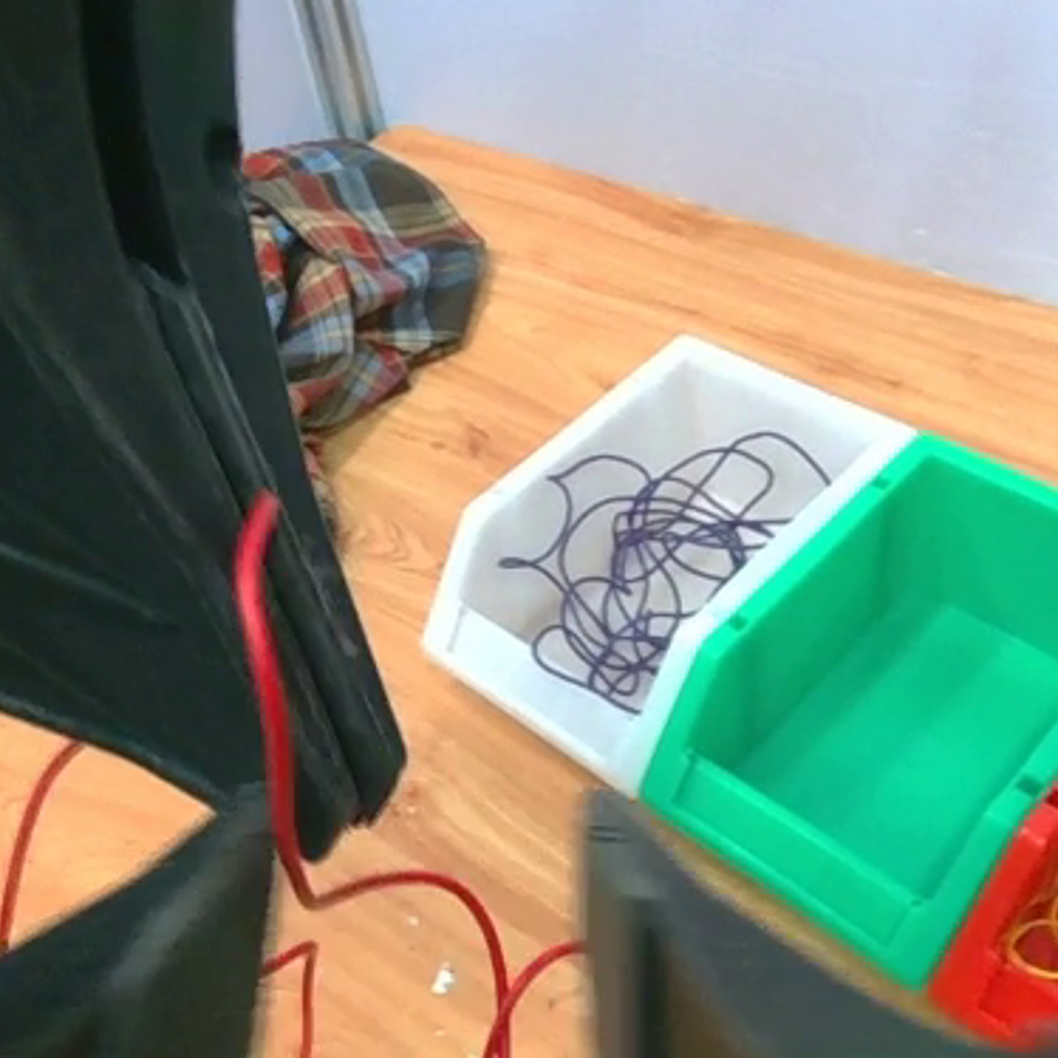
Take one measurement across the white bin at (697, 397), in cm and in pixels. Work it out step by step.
Actual size: about 18.4 cm
Opposite edges: (506, 708), (768, 371)
Apparent size = sqrt((768 - 506)^2 + (708 - 371)^2) = 427 px
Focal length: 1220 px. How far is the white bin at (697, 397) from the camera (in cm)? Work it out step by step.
Distance from the camera = focal length * actual size / apparent size = 1220 * 18.4 / 427 = 52.6 cm
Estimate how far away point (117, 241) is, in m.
0.12
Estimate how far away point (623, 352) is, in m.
0.68
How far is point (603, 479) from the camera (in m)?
0.53
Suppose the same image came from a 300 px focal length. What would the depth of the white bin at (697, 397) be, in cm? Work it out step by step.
Distance from the camera = focal length * actual size / apparent size = 300 * 18.4 / 427 = 12.9 cm
